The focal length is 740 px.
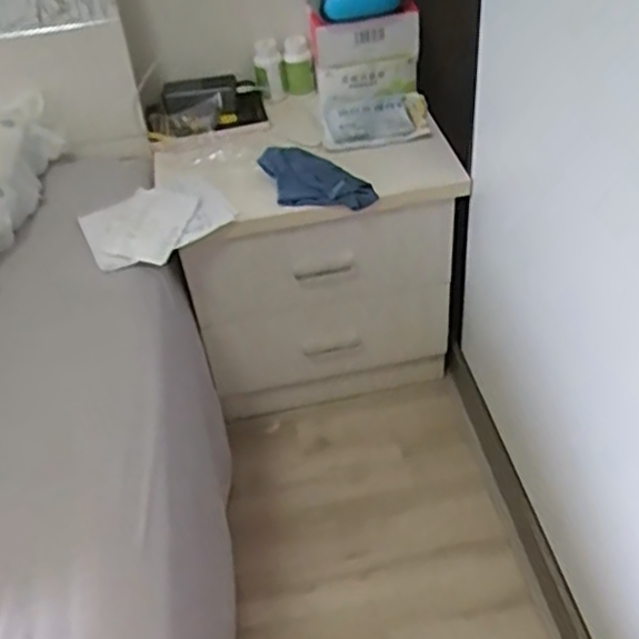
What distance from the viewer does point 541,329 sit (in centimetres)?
129.2

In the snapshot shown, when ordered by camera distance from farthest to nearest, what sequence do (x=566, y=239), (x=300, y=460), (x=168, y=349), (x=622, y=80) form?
(x=300, y=460) > (x=566, y=239) > (x=622, y=80) > (x=168, y=349)

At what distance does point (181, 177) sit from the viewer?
118.6cm

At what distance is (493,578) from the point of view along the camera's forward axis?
3.818ft

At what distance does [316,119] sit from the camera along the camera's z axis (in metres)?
1.36

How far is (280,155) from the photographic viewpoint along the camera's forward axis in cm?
115.0

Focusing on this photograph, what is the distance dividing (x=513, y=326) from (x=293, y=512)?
0.50 m

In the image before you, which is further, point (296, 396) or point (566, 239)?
point (296, 396)

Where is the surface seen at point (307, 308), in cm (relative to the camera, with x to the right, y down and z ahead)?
(-2.1, -1.9, 127.2)

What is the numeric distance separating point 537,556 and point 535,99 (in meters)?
0.70

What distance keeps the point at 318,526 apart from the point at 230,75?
2.652 ft

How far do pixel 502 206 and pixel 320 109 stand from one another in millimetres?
368

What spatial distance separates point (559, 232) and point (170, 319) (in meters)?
0.65

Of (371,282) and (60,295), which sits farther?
(371,282)

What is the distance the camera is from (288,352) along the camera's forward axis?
1.34 m

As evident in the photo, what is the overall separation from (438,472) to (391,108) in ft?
2.11

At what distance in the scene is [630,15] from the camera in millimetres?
1051

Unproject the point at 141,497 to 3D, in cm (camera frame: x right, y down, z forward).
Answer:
(-20.6, 20.6, 85.8)

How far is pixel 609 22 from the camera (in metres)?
1.05

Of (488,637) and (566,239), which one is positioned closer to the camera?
(488,637)

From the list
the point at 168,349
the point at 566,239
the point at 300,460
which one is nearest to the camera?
the point at 168,349

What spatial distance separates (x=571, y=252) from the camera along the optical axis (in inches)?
48.67

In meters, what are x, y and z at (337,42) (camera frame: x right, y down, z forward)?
(0.030, -0.466, 1.246)
